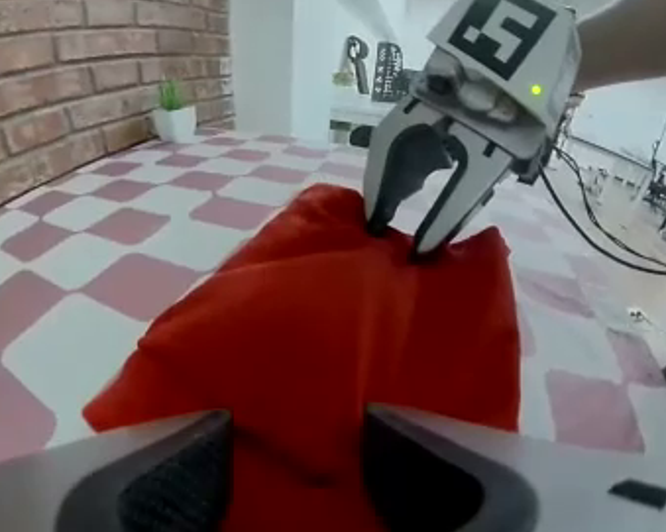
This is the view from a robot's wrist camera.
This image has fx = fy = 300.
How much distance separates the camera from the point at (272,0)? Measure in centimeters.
62.8 centimeters
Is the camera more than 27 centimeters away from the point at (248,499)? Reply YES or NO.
NO
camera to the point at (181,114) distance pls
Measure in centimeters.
51.1 centimeters
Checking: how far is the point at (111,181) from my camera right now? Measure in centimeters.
35.9 centimeters
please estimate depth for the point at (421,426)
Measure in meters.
0.092 meters
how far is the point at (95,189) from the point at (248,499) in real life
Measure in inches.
16.9 inches
